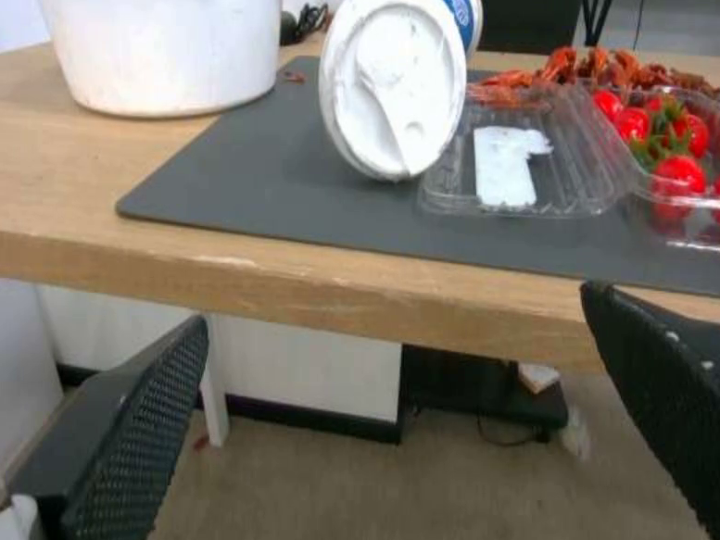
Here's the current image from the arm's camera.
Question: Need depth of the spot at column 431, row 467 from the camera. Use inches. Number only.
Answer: 42.1

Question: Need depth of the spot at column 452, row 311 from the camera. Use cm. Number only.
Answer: 20.5

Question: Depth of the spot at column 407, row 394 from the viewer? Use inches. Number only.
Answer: 45.1

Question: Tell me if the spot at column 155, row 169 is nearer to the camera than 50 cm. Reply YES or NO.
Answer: YES.

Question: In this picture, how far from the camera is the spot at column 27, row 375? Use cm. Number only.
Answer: 104.2

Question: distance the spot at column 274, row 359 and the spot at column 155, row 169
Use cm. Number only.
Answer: 80.4

